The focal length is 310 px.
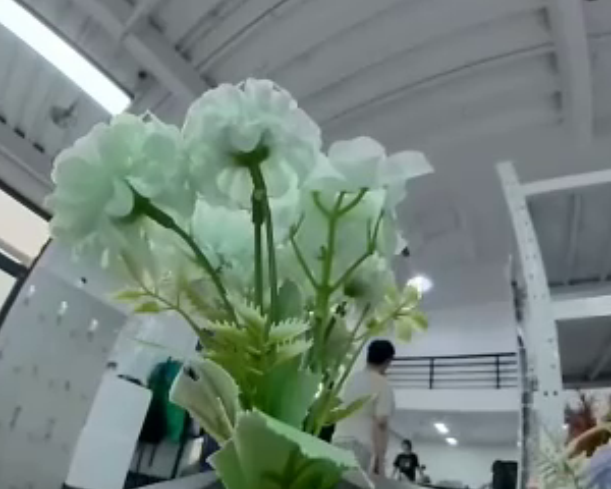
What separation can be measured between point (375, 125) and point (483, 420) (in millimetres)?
5189

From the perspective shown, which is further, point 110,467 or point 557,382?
point 110,467

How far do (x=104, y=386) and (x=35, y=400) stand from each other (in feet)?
1.90

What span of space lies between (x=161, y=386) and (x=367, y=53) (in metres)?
3.27

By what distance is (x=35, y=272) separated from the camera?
6.262 ft

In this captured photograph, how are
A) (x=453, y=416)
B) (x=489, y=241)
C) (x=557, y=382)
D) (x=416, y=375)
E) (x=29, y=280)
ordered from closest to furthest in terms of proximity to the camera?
(x=557, y=382) → (x=29, y=280) → (x=489, y=241) → (x=453, y=416) → (x=416, y=375)

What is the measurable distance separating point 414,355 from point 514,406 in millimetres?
2143

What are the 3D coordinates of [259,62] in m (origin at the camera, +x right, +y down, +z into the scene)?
(-0.248, -1.096, 1.773)

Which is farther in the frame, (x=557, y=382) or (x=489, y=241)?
(x=489, y=241)

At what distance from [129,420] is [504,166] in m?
3.00

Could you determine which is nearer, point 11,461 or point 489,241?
point 11,461

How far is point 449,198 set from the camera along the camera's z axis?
7.461 feet

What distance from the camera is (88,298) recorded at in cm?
218.8

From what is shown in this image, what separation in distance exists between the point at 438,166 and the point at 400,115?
45.7cm

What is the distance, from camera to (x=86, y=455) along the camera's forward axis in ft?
5.45

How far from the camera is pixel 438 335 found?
552.2cm

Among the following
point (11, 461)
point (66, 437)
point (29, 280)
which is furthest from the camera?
point (29, 280)

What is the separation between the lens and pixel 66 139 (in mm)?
2314

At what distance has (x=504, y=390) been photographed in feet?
15.04

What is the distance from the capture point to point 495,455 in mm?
3951

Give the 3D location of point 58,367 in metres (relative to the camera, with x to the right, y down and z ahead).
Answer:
(-1.887, 0.856, 1.776)

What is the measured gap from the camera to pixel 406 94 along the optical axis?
178.6 centimetres

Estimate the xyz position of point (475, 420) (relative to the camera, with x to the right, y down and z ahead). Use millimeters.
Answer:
(3081, 2915, 4502)
